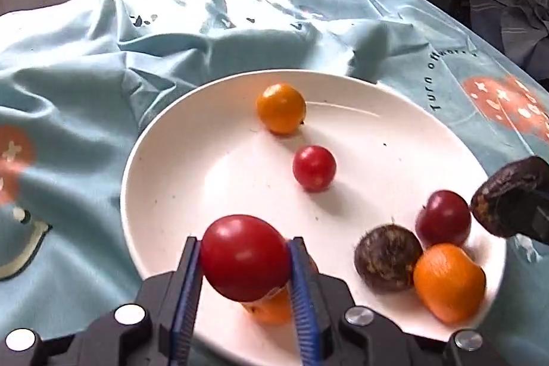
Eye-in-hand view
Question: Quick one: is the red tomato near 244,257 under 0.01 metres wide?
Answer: No

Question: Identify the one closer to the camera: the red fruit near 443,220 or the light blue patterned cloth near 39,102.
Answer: The red fruit

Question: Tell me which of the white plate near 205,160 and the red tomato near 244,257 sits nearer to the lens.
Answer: The red tomato

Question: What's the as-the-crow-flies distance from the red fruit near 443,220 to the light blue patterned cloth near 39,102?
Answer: Approximately 0.314 metres

